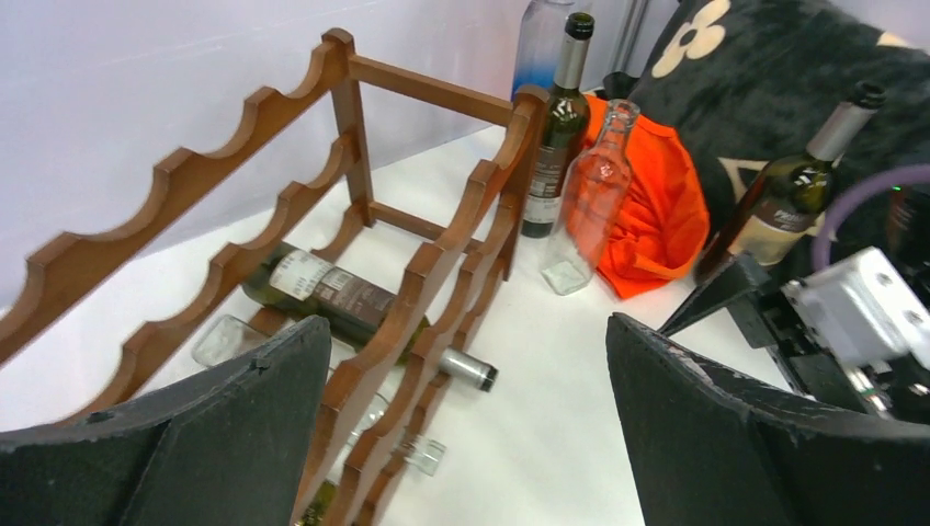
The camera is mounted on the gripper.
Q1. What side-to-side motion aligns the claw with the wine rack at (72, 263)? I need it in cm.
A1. 24.6 cm to the left

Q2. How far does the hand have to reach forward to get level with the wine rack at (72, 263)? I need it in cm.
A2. about 10.7 cm

